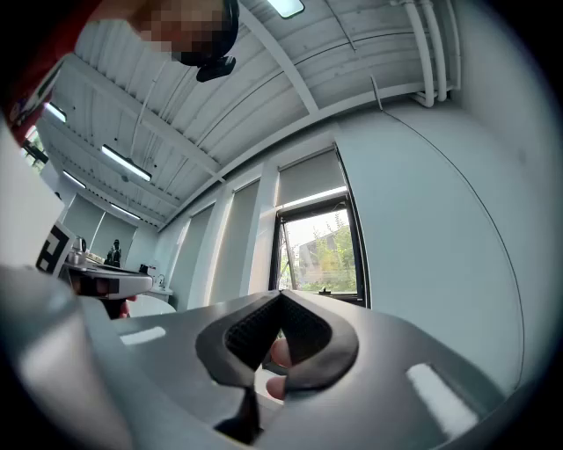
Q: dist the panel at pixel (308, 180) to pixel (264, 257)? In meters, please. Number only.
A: 0.86
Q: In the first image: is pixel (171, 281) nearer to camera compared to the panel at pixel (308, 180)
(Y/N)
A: N.
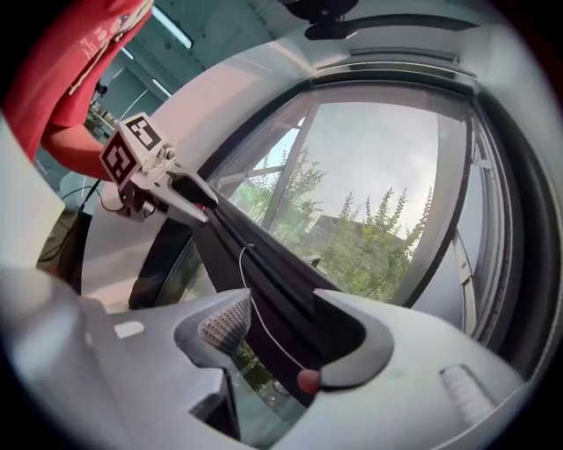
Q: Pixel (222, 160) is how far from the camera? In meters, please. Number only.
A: 0.41
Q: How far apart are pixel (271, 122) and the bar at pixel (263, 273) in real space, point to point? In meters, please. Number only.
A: 0.55
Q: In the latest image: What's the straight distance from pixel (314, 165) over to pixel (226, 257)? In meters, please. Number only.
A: 0.52
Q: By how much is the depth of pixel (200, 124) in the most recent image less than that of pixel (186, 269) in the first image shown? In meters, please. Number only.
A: 1.76
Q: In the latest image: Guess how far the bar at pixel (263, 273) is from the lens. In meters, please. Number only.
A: 0.16
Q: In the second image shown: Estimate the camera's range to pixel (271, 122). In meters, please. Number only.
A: 0.45
